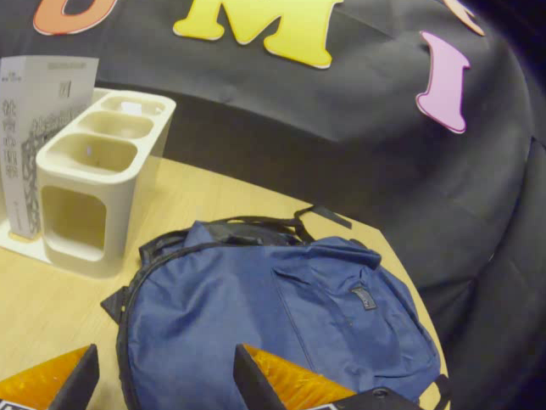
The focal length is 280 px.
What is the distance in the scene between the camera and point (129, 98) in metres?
0.388

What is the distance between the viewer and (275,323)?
0.286 meters

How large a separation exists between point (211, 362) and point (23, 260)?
0.294m

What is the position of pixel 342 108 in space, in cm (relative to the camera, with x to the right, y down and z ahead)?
(18.2, -25.7, 62.2)

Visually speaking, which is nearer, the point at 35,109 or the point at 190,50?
the point at 35,109

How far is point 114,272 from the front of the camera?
30.2 cm

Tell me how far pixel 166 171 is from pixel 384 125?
555 mm

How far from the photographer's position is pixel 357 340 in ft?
1.005

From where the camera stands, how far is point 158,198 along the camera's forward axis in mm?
525

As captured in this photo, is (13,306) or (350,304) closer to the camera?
(13,306)

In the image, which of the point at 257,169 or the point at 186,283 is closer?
the point at 186,283

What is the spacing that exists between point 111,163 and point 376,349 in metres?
0.439

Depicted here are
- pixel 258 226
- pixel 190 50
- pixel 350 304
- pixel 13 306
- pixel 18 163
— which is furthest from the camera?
pixel 190 50

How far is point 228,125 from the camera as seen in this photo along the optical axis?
64.8cm

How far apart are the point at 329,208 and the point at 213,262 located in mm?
482

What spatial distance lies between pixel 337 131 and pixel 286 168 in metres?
0.167

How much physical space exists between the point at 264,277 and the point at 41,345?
0.283 m

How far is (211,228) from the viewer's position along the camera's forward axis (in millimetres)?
396

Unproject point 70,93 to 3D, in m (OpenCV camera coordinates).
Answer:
(-0.248, -0.192, 0.285)

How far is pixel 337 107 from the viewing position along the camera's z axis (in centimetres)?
62.1

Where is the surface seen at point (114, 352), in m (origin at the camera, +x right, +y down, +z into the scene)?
(-0.155, 0.174, 0.217)

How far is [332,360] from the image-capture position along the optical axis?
0.868 ft

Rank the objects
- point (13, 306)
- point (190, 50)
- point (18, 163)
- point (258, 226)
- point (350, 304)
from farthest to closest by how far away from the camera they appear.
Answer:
point (190, 50) > point (258, 226) > point (350, 304) > point (18, 163) > point (13, 306)
